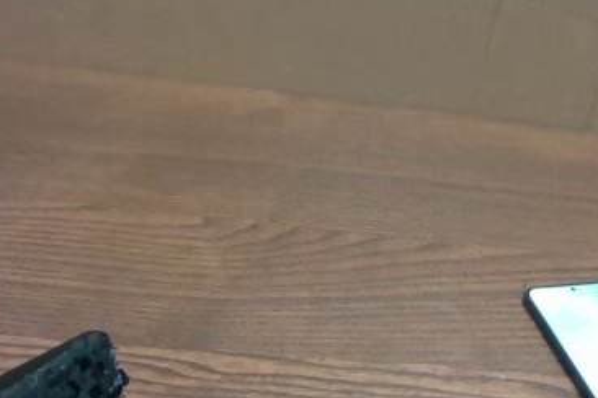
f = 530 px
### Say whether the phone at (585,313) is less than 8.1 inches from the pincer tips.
no

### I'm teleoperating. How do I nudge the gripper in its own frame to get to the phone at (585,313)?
5.4 inches to the right, 6.4 inches down, 7.9 inches forward

